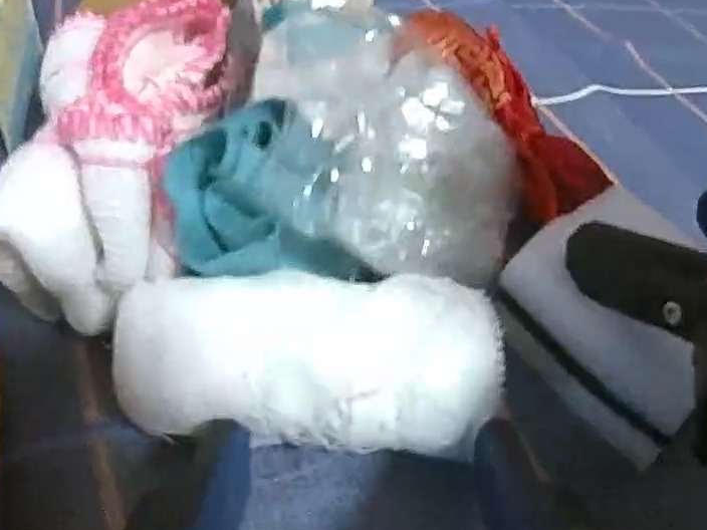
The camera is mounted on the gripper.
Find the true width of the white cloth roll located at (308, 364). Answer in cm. 3.4cm
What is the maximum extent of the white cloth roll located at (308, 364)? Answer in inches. 3.1in
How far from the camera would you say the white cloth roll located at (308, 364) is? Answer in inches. 4.5in
